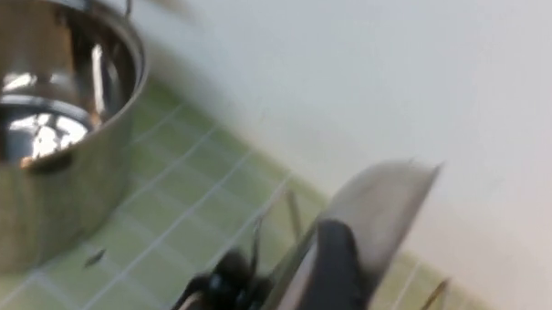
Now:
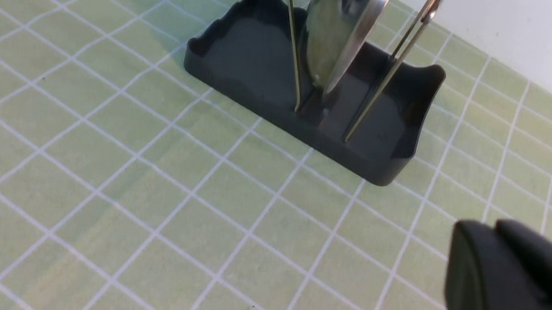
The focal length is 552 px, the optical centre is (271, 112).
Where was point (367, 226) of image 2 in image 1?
out of view
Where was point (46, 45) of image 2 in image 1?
out of view
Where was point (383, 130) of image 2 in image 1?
out of view
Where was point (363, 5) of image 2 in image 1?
out of view
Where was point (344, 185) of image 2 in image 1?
out of view
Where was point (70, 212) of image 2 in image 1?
out of view
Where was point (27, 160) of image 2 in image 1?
out of view
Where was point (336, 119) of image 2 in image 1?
out of view
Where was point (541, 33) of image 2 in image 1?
out of view
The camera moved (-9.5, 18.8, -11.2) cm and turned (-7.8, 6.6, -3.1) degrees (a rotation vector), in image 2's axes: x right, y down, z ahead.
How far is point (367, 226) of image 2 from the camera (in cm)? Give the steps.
Match in image 1: out of view, so can't triangulate
Estimated depth ≈ 41.6 cm
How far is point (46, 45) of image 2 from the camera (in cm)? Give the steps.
Match in image 1: out of view, so can't triangulate
Estimated depth ≈ 44.0 cm
